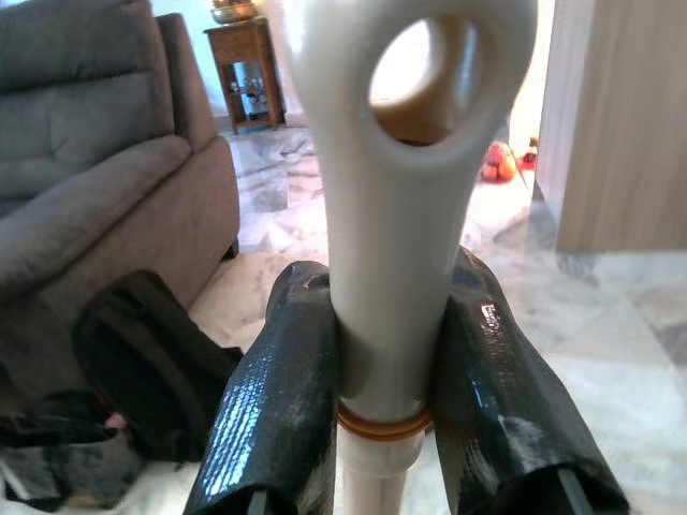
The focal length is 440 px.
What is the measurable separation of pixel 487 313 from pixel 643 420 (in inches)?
42.75

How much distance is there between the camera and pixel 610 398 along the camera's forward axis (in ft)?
3.159

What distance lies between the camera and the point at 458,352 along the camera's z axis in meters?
0.068

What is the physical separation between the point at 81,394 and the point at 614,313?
131.2cm

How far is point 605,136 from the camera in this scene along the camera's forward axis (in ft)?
3.917

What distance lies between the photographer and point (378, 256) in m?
0.065

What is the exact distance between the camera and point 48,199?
0.944 meters

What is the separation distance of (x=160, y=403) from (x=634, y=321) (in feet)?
3.876

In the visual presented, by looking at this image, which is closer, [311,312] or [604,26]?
[311,312]

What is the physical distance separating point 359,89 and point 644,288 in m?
1.454

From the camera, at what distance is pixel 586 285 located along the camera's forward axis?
1.286m

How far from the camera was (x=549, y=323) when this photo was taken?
1.176 m

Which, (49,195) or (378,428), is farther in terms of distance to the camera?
(49,195)

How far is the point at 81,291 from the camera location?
0.875 meters

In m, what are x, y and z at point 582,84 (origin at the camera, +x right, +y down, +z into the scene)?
(0.622, -0.454, 1.152)

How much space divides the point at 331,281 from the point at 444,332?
2.2 centimetres

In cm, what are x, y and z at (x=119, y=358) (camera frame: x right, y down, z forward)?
(-46.4, 21.0, 89.4)

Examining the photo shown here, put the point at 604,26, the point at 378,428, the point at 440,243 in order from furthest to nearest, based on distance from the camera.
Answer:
the point at 604,26, the point at 378,428, the point at 440,243

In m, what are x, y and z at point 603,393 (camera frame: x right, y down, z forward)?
(0.575, 0.306, 0.975)

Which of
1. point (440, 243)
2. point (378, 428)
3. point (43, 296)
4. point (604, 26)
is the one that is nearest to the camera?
point (440, 243)

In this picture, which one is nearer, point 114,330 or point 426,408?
point 426,408

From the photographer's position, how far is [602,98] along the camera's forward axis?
113.8cm

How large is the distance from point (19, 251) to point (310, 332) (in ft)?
3.129
